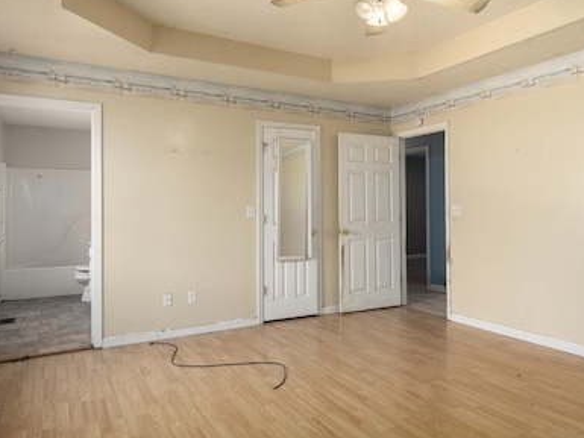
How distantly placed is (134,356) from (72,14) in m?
2.56

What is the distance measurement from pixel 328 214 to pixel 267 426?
2937 mm

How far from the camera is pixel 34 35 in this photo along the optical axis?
360cm

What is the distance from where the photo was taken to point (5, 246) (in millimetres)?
6761

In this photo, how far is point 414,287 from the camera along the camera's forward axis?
273 inches

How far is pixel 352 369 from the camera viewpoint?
3.51 meters

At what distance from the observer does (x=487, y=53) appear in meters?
3.56

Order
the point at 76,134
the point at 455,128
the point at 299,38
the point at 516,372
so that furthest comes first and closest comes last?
the point at 76,134
the point at 455,128
the point at 299,38
the point at 516,372

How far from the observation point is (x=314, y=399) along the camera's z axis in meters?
3.00

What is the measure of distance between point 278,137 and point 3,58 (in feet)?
7.72

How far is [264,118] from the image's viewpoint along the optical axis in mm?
4963

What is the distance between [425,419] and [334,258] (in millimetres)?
2817

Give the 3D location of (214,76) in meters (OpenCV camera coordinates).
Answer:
(-0.69, -1.31, 4.47)

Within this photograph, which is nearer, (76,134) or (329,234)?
(329,234)

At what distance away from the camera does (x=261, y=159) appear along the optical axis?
495 centimetres

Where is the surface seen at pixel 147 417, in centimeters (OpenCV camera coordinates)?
(-80, 113, 289)

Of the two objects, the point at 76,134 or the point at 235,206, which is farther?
the point at 76,134

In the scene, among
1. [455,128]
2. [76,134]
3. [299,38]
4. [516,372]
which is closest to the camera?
[516,372]

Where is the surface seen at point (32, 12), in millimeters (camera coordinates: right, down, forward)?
(-1592, -1294, 3186)

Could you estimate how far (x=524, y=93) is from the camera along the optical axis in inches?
155

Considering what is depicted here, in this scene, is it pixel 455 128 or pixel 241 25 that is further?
pixel 455 128

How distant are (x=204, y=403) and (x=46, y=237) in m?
4.99

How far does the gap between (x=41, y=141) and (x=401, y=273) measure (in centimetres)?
523
